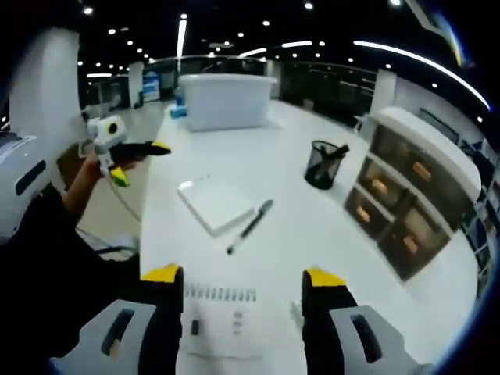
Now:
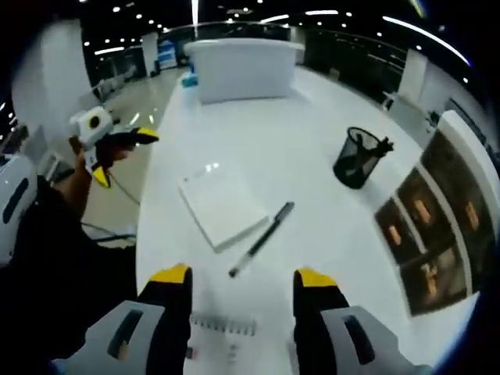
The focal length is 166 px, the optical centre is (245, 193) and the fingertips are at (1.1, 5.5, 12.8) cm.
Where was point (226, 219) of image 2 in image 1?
[220, 210]
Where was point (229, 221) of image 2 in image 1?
[222, 211]
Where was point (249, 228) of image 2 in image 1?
[239, 216]
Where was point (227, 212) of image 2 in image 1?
[220, 205]
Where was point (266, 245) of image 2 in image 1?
[255, 229]
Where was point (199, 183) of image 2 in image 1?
[196, 187]
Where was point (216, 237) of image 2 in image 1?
[213, 222]
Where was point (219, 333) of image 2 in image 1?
[222, 302]
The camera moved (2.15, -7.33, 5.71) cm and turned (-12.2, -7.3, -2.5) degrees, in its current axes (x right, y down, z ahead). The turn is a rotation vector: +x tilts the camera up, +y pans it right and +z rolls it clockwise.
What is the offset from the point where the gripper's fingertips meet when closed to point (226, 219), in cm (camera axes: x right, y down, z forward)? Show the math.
Same point in image 1: (220, 210)
Lens distortion: small
Corrected for the turn = (220, 210) rotated by (12.2, 7.3, 2.5) degrees = (241, 174)
Shift in y = 174 - 219 = -45 px
Pixels from centre = 174 - 193 = -19 px
Depth = (focal length * move down - pixels from centre * move ahead) / shift = (166 * (-7.33) - (-19) * 5.71) / (-45) = (-1216.78 - (-108.49)) / (-45) = -1108.29 / (-45) = 24.6 cm
Right of the camera = (x - centre x) * depth / focal length = (226 - 245) * 24.6 / 166 = -2.8 cm
Down from the camera = (y - centre y) * depth / focal length = (219 - 193) * 24.6 / 166 = 3.9 cm
Offset = (right, down, depth) - fingertips = (-2.8, 3.9, 24.6) - (1.1, 5.5, 12.8) = (-3.9, -1.6, 11.8) cm
Between the fingers? no
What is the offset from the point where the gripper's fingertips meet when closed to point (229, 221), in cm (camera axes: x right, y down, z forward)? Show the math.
Same point in image 1: (222, 211)
Lens distortion: small
Corrected for the turn = (222, 211) rotated by (12.2, 7.3, 2.5) degrees = (243, 175)
Shift in y = 175 - 221 = -46 px
Pixels from centre = 175 - 193 = -18 px
Depth = (focal length * move down - pixels from centre * move ahead) / shift = (166 * (-7.33) - (-18) * 5.71) / (-46) = (-1216.78 - (-102.78)) / (-46) = -1114 / (-46) = 24.2 cm
Right of the camera = (x - centre x) * depth / focal length = (229 - 245) * 24.2 / 166 = -2.3 cm
Down from the camera = (y - centre y) * depth / focal length = (221 - 193) * 24.2 / 166 = 4.1 cm
Offset = (right, down, depth) - fingertips = (-2.3, 4.1, 24.2) - (1.1, 5.5, 12.8) = (-3.4, -1.4, 11.4) cm
Between the fingers? no
